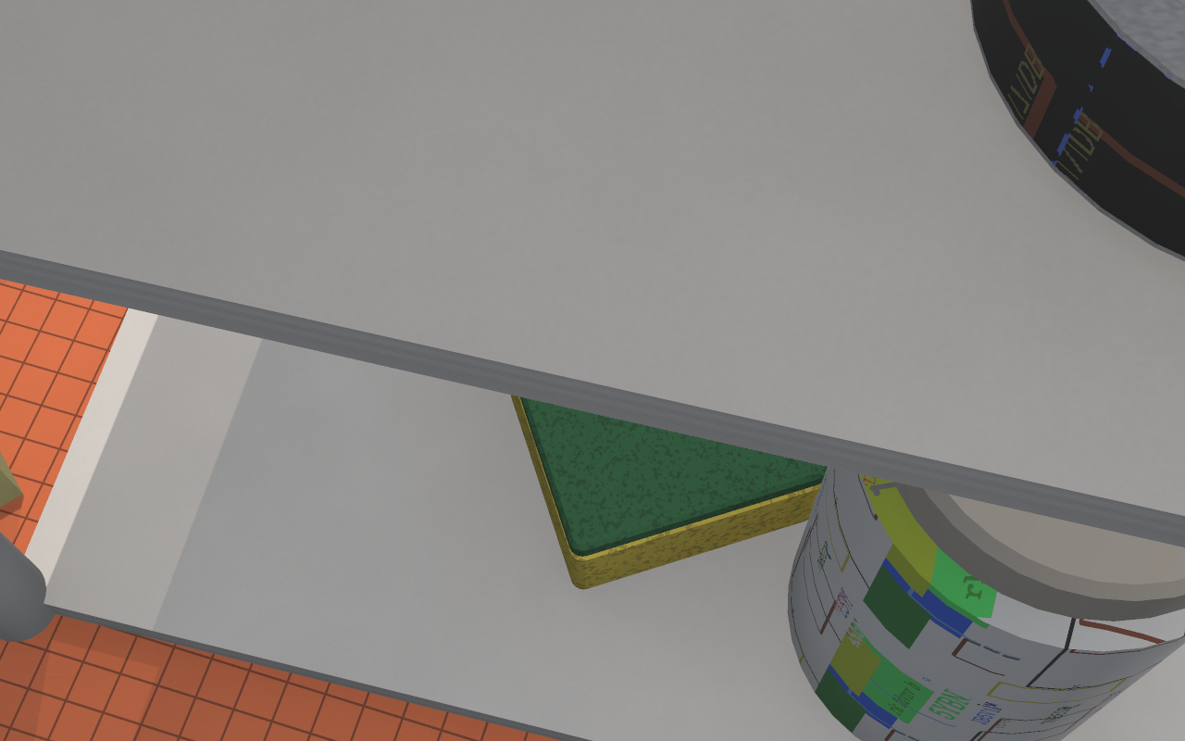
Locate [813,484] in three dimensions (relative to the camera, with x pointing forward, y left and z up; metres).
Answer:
(0.354, -0.050, -0.026)

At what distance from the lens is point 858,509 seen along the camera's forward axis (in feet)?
0.896

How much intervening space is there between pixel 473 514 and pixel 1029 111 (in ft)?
0.725

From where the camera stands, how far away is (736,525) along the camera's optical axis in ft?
1.191

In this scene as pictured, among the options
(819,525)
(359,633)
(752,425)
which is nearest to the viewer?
(752,425)

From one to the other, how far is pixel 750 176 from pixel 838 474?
108 mm

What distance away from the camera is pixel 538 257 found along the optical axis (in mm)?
187

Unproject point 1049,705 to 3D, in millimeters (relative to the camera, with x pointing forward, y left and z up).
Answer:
(288, -84, -62)

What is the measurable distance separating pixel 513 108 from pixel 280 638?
0.678ft

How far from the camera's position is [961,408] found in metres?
0.178

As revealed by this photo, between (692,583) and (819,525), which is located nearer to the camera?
(819,525)

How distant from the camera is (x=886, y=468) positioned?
0.181m

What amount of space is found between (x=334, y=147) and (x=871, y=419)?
0.241ft

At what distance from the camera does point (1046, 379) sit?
0.590ft

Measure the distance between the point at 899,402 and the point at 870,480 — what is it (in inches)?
3.47

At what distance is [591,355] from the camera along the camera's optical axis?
0.181 m

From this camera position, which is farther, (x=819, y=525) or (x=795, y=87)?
(x=819, y=525)

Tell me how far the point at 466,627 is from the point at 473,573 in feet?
0.043

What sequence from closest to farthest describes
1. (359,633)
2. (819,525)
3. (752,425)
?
(752,425), (819,525), (359,633)

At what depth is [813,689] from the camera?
14.00 inches

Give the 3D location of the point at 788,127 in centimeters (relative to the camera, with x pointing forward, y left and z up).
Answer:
(19.5, -2.4, 3.0)

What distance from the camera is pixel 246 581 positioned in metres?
0.374

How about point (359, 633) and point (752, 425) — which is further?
point (359, 633)
